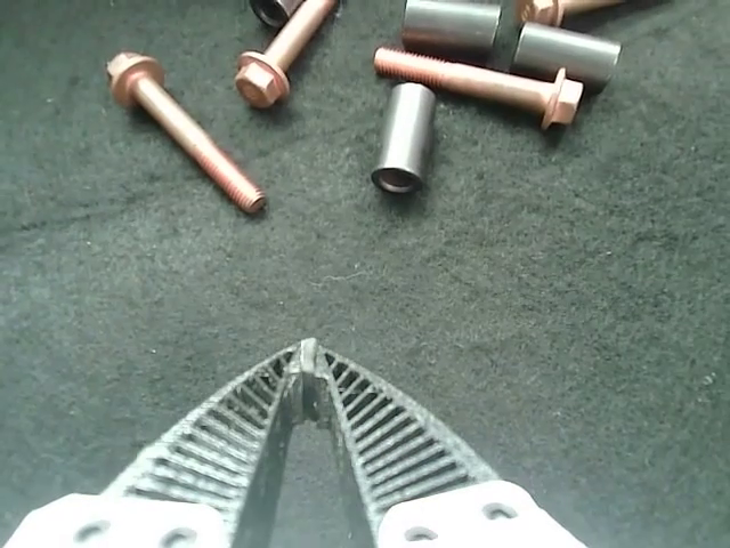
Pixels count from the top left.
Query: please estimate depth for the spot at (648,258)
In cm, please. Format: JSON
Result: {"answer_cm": 16.3}
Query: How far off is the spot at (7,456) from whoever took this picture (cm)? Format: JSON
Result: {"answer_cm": 15.4}
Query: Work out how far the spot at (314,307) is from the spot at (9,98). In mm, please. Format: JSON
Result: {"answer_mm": 137}
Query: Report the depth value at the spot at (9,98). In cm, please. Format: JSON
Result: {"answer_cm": 18.7}
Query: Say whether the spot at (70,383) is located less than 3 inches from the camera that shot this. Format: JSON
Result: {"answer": false}
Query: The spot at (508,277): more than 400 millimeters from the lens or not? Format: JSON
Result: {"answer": false}
